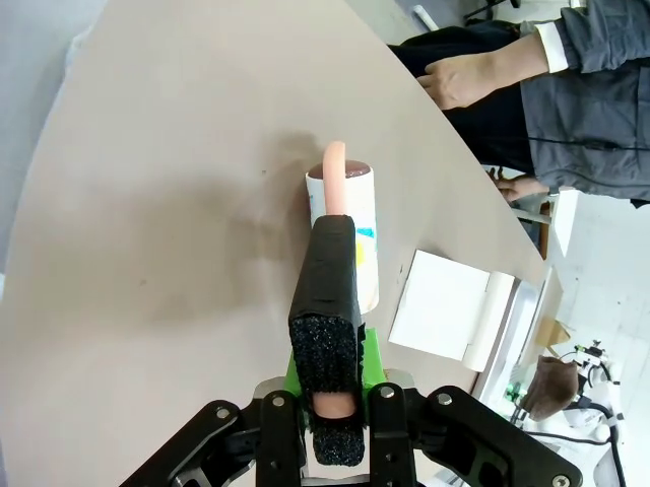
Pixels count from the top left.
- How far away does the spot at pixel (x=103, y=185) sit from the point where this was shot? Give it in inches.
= 5.8
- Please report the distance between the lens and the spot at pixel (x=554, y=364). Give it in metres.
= 0.760
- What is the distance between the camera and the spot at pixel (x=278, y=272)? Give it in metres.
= 0.246
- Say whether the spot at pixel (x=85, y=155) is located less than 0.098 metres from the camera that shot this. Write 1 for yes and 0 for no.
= 0
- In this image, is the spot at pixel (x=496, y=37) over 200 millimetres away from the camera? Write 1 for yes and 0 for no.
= 1
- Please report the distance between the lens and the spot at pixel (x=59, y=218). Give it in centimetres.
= 13.6
